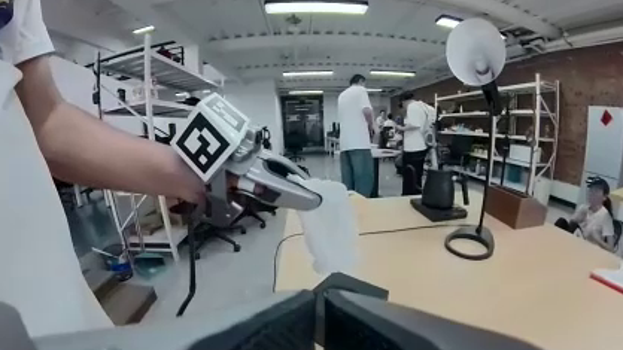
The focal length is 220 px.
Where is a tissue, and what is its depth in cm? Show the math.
Position in the image: (330, 230)
Opposite edges: (302, 228), (356, 221)
Apparent span = sqrt((356 - 302)**2 + (228 - 221)**2) = 54 px
Real span ~ 7.8 cm
Distance from the camera = focal length * real span / apparent span = 220 * 7.8 / 54 = 31.8 cm
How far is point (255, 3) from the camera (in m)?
2.547
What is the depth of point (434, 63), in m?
4.666
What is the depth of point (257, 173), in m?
0.264
